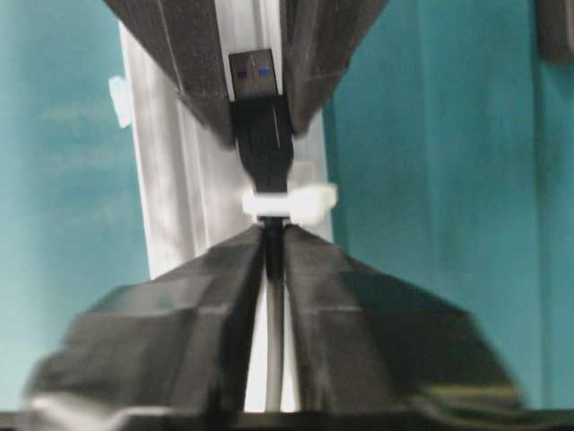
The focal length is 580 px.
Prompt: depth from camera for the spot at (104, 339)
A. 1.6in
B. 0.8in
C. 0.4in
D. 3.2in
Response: D

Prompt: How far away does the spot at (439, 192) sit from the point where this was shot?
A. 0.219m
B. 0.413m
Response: A

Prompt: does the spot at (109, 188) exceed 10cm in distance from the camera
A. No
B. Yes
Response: B

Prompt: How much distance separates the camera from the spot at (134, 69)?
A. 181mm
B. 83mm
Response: A

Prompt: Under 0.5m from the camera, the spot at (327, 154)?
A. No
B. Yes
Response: B

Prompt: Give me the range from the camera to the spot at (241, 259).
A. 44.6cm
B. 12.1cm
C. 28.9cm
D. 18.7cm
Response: B

